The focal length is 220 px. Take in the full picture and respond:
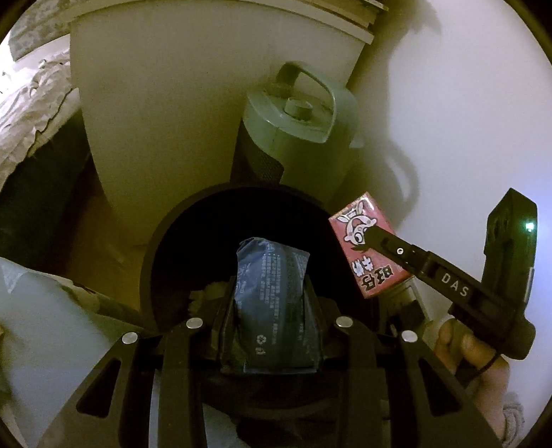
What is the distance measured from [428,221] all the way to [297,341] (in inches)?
13.24

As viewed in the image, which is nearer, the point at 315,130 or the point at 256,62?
the point at 315,130

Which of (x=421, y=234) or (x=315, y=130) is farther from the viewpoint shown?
(x=421, y=234)

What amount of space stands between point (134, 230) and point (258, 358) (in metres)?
0.677

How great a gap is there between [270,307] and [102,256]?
808 millimetres

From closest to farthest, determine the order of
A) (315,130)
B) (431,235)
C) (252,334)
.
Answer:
(252,334), (315,130), (431,235)

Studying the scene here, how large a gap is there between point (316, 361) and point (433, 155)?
37.1 cm

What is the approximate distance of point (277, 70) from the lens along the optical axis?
13.24 inches

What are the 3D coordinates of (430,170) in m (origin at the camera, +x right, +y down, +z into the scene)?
(0.262, -0.091, 0.296)

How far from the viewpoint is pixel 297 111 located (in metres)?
0.258

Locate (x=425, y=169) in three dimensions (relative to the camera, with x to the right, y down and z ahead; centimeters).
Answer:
(25.8, -9.5, 30.3)

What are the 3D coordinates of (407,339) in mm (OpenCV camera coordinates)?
(49, 42, 62)

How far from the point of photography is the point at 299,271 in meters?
0.109

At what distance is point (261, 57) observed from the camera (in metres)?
0.308

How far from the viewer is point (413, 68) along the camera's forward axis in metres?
0.268

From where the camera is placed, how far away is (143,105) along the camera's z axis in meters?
0.312

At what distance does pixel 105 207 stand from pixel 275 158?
0.828 metres

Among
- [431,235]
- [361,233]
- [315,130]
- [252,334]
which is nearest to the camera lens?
[252,334]

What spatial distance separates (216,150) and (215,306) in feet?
1.397

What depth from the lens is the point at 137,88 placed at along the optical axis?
0.279 metres

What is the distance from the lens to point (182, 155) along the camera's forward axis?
17.22 inches

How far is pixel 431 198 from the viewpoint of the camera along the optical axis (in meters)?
0.298

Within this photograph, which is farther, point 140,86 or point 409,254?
point 140,86
